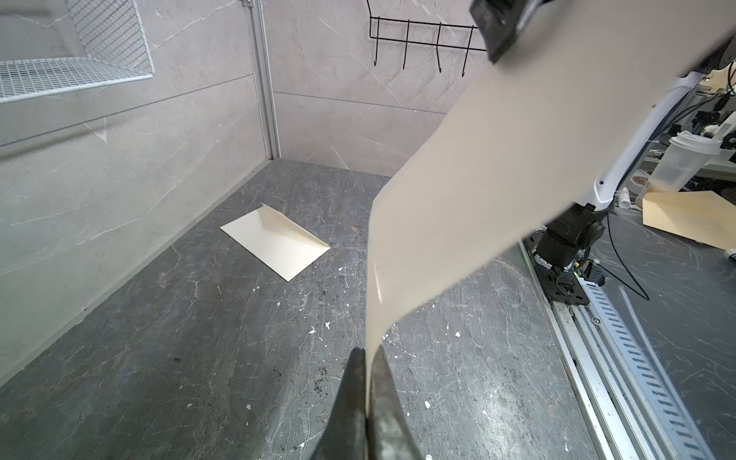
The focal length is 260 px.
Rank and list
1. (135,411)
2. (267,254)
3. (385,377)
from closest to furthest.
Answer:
(385,377) < (135,411) < (267,254)

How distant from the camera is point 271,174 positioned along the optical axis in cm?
74.9

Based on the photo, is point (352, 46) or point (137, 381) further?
point (352, 46)

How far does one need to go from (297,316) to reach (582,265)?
0.582 meters

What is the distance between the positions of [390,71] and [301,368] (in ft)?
2.209

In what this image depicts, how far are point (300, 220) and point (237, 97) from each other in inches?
14.49

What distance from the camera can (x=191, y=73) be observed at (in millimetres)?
536

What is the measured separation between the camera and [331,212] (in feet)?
2.056

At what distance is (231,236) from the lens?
53.5 centimetres

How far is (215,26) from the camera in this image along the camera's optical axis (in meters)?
0.576

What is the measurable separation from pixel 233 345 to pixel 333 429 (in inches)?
14.56

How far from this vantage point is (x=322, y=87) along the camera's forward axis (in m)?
0.752

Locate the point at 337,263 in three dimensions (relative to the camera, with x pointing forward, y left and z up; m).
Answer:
(0.500, 0.057, -0.083)

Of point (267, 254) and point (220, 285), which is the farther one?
point (267, 254)

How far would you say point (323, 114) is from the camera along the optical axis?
792mm

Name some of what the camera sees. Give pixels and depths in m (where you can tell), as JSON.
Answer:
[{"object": "envelope", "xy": [275, 244], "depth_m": 0.527}, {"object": "letter", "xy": [478, 179]}]

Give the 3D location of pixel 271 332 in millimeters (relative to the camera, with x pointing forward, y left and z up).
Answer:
(381, 143, -160)

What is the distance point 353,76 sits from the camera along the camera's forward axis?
2.357 feet
